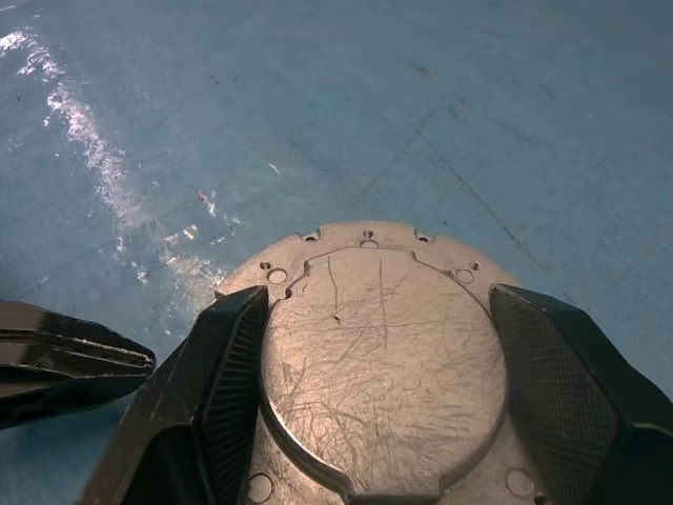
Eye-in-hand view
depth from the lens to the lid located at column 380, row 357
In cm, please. 8.9 cm
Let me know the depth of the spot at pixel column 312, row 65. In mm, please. 248 mm
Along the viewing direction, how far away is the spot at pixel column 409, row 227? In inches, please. 4.9 in
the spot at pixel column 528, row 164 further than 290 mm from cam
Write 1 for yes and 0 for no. 0
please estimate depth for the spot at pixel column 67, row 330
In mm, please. 114 mm
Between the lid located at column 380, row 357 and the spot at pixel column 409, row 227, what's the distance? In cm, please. 4.8 cm
